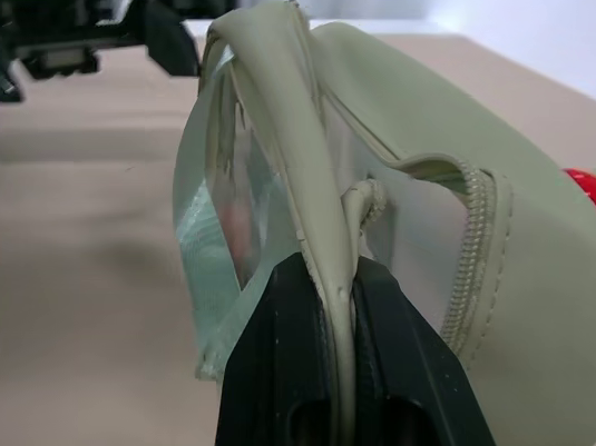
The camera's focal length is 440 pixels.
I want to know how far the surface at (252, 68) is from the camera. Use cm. about 12.8 centimeters
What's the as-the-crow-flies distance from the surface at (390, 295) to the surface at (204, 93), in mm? about 149 millimeters
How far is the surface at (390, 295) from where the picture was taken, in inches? about 2.8 inches
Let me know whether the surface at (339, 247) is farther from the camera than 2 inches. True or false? true
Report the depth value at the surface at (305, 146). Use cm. about 9.5 centimeters
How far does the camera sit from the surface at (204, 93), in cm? about 19.2 centimeters
